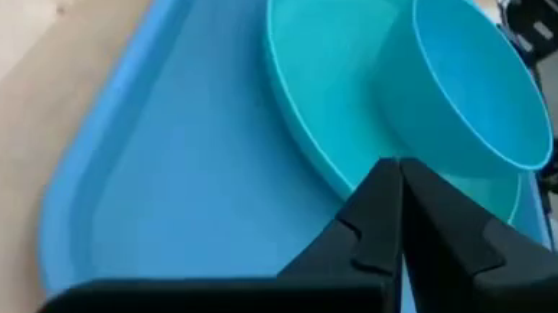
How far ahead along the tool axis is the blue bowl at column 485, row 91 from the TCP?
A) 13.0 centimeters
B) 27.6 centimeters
B
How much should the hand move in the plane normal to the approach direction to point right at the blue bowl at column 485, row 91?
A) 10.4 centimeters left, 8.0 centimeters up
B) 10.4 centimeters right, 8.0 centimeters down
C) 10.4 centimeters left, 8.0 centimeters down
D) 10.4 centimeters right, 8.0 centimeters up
B
